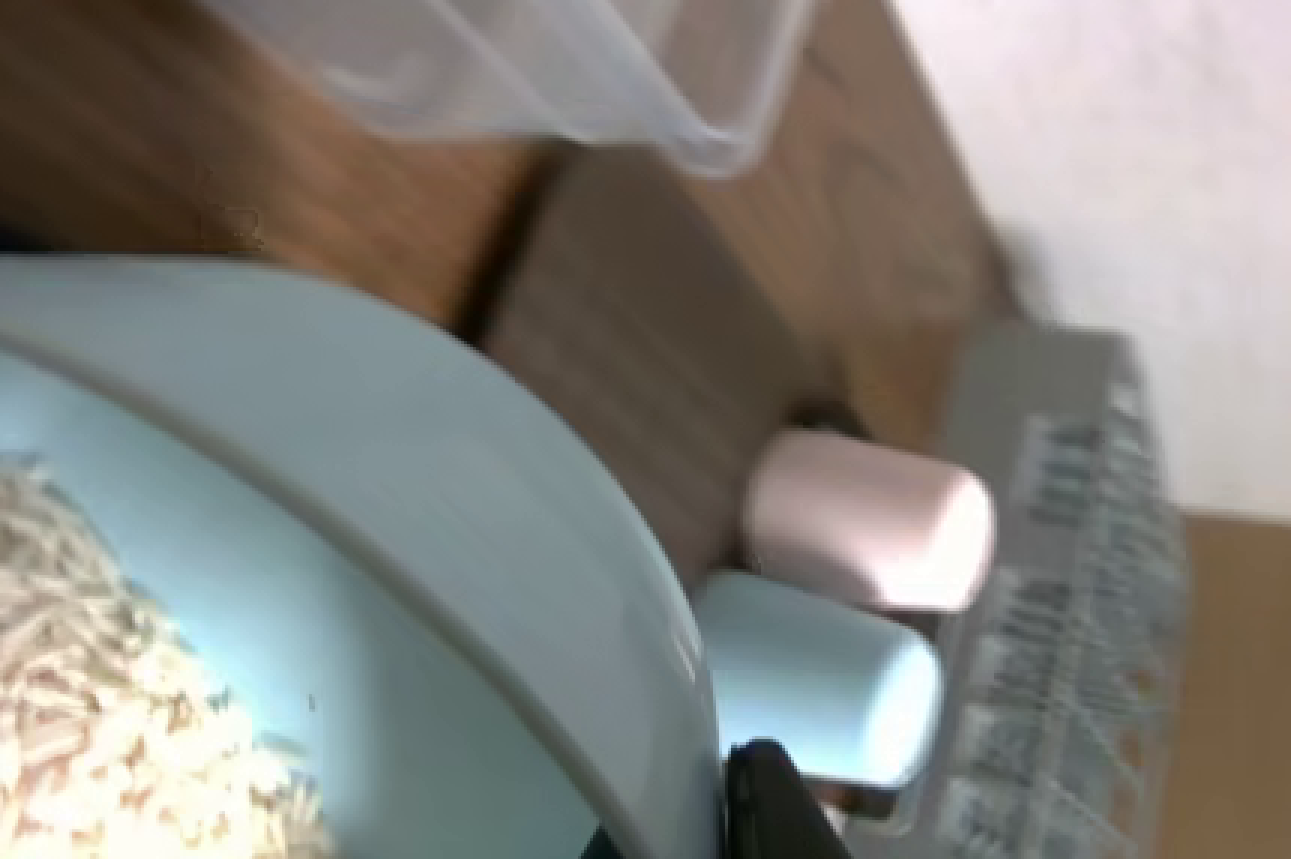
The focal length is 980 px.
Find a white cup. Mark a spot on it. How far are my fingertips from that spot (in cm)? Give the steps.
Where the fingertips would meet: pixel (704, 790), depth ≈ 9.5 cm
White cup: pixel (870, 519), depth ≈ 38.5 cm
Ahead = object depth - fingertip depth = 38.5 - 9.5 = 29.0 cm
Right of the fingertips ≈ 6.3 cm
Down from the fingertips ≈ -0.5 cm
Straight-line distance = √(ahead² + right² + down²) = √(29.0² + 6.3² + (-0.5)²) = 29.7 cm
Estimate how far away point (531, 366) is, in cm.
28.8
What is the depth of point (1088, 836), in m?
0.845
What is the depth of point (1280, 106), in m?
0.485
